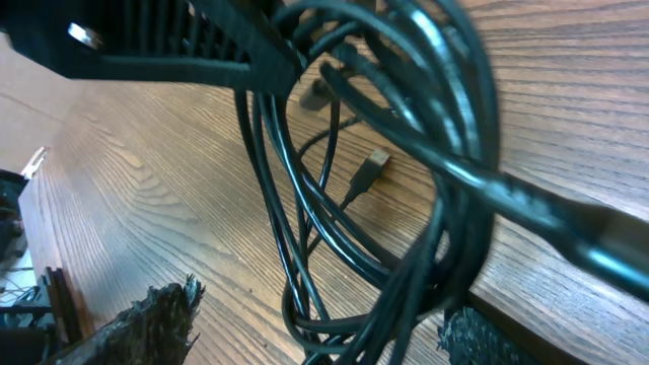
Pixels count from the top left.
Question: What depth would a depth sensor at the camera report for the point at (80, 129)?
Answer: 689 mm

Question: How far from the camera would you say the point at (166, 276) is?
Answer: 351 mm

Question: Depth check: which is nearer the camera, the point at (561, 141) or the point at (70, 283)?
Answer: the point at (561, 141)

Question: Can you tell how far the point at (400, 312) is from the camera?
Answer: 93 mm

